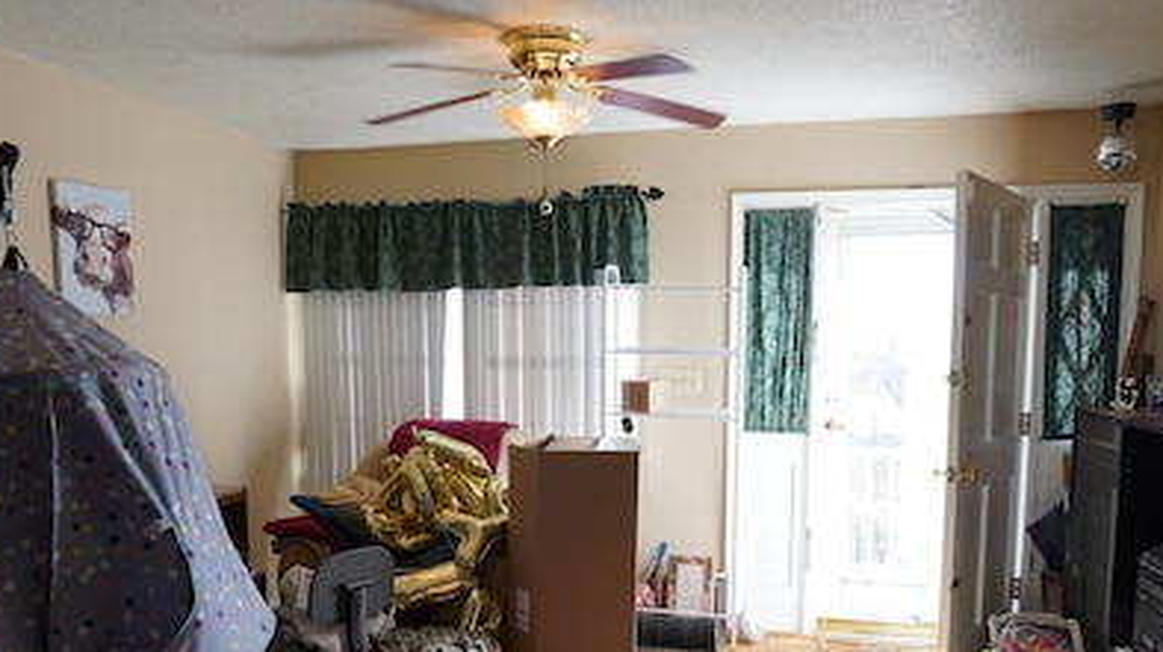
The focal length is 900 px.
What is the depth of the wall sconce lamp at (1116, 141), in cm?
354.6
